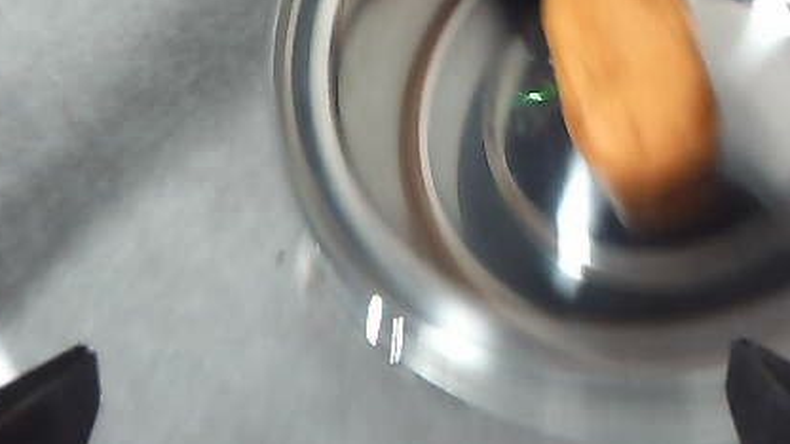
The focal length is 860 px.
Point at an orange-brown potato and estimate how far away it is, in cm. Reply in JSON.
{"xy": [629, 82], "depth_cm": 28.9}
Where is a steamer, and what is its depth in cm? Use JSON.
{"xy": [361, 74], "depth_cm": 30.7}
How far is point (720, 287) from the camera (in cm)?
33.0
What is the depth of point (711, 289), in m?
0.331
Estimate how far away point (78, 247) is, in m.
0.478
